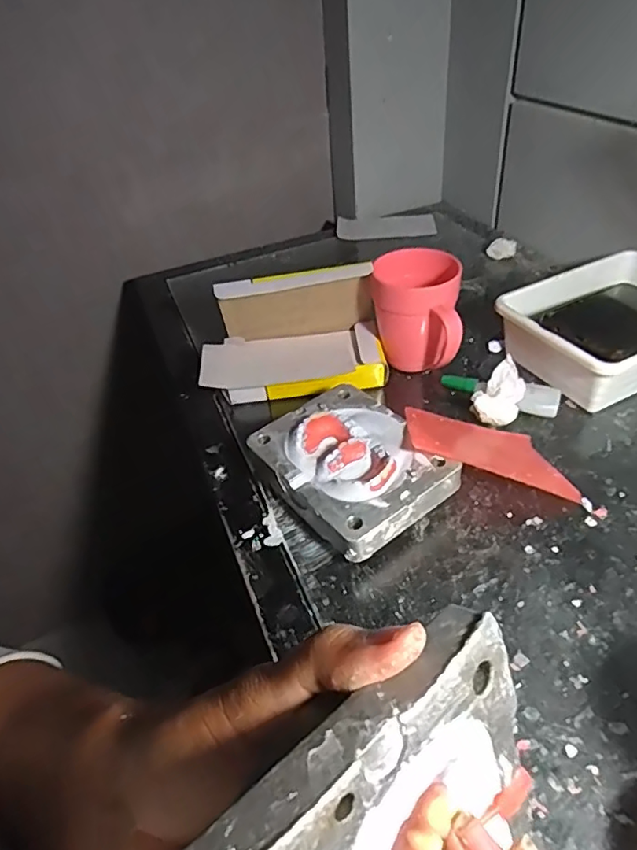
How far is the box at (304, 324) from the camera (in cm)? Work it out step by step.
Opposite edges: (198, 379), (385, 355)
Physical span ≈ 18.0 cm
Apparent span = sqrt((385 - 198)^2 + (379 - 355)^2) = 189 px
Focal length ≈ 560 px
Depth = focal length * physical span / apparent span = 560 * 18.0 / 189 = 53.3 cm
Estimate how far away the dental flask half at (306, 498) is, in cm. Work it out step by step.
Opposite edges: (308, 401), (406, 530)
Physical span ≈ 12.7 cm
Apparent span = sqrt((406 - 308)^2 + (530 - 401)^2) = 162 px
Depth = focal length * physical span / apparent span = 560 * 12.7 / 162 = 43.9 cm
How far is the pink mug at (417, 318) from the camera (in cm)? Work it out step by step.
Opposite edges: (417, 248), (417, 373)
Physical span ≈ 12.0 cm
Apparent span = 373 - 248 = 125 px
Depth = focal length * physical span / apparent span = 560 * 12.0 / 125 = 53.8 cm
